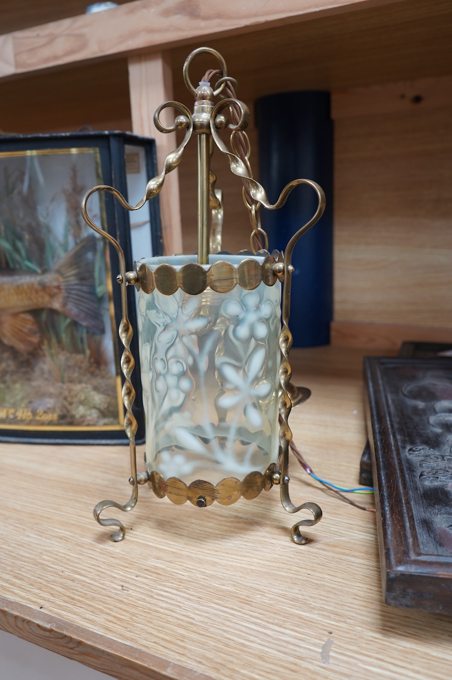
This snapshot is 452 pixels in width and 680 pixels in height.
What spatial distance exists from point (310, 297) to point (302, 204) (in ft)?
0.56

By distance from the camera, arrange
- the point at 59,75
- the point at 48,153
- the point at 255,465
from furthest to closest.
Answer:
the point at 59,75 → the point at 48,153 → the point at 255,465

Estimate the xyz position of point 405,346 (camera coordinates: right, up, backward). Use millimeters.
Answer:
(292, -11, -862)

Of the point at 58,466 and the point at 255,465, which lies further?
the point at 58,466

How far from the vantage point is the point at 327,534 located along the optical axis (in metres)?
0.45

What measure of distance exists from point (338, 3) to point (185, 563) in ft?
1.74

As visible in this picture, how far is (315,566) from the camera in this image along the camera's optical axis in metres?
0.41

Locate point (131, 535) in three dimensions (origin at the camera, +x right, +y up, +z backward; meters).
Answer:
(-0.08, -0.17, -0.46)

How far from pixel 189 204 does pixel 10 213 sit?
54 centimetres

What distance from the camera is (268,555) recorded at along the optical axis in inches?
16.7

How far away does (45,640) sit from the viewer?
1.17ft

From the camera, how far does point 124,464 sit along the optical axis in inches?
23.0

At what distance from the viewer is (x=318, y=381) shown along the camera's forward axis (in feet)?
2.67

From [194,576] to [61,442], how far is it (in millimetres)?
297

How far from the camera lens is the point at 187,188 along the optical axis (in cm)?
110

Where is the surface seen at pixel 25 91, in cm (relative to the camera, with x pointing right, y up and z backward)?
(-32, 40, -85)

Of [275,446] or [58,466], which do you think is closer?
[275,446]

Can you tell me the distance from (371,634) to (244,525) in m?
0.15

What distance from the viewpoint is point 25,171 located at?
59 cm

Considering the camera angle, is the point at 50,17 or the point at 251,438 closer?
the point at 251,438

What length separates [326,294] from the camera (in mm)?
1013

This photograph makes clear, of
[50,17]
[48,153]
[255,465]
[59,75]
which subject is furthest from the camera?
[50,17]

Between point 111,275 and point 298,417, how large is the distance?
0.30 metres
